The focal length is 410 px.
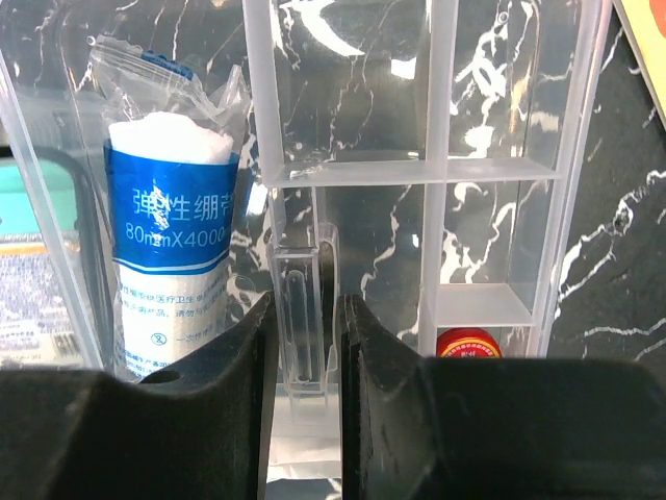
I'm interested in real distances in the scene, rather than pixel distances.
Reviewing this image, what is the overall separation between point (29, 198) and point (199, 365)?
6.73 inches

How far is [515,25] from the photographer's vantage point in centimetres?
18.4

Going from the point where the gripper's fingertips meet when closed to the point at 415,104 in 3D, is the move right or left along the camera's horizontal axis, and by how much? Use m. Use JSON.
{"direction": "right", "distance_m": 0.048}

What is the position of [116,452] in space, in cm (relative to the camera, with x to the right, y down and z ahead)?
(-2.0, 1.8, 3.7)

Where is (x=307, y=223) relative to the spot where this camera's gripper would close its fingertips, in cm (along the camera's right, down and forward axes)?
(-0.5, -3.2, 6.1)

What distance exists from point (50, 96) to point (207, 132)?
0.545 feet

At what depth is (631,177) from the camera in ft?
0.648

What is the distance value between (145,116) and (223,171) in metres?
0.024

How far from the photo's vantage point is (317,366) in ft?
0.481

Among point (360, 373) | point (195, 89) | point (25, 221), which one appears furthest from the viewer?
point (25, 221)

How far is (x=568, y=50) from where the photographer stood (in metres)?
0.184

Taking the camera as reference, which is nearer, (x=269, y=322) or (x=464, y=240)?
(x=269, y=322)

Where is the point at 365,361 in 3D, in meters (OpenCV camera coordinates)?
(0.006, 0.021, 0.081)

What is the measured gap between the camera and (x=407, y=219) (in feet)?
0.713

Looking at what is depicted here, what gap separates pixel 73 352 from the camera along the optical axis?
8.58 inches

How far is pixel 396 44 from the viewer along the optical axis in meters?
0.193

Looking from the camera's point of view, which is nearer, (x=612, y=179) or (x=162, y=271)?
(x=162, y=271)

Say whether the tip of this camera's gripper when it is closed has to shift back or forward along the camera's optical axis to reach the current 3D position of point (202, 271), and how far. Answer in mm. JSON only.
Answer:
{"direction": "back", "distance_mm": 28}

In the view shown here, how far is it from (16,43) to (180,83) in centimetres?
17.6

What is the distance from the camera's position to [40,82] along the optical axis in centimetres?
21.6

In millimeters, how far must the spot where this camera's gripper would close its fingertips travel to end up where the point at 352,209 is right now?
83

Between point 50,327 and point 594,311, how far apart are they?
0.949ft

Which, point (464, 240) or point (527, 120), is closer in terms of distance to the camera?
point (527, 120)

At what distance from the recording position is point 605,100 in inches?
7.44

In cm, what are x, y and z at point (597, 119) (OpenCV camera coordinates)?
(12.5, -6.4, 19.2)

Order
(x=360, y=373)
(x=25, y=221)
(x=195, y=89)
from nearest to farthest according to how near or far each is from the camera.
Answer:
1. (x=360, y=373)
2. (x=195, y=89)
3. (x=25, y=221)

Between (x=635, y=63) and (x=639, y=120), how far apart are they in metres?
0.026
